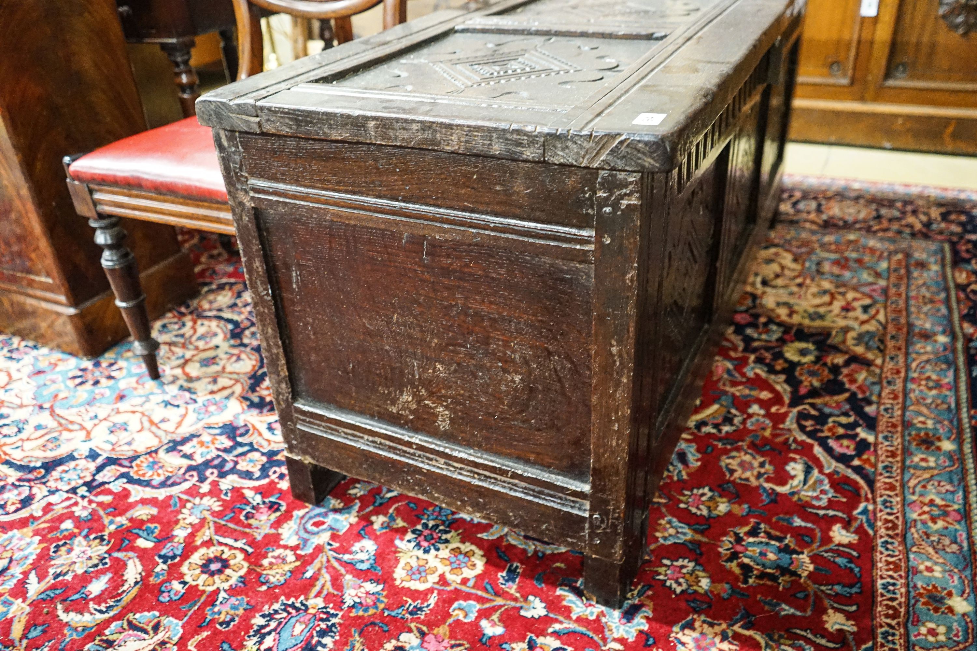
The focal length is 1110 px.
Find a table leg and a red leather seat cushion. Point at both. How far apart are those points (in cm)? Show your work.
Table leg: at (184, 72), depth ~ 276.8 cm
Red leather seat cushion: at (158, 162), depth ~ 218.9 cm
Difference across the image ~ 32.9 cm
Depth difference = 276.8 - 218.9 = 57.9 cm
Distance = sqrt(difference across the image**2 + depth difference**2) = sqrt(32.9**2 + 57.9**2) = 66.6 cm
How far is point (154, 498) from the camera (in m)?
2.153
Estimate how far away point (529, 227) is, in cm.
165.3
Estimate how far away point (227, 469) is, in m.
2.221
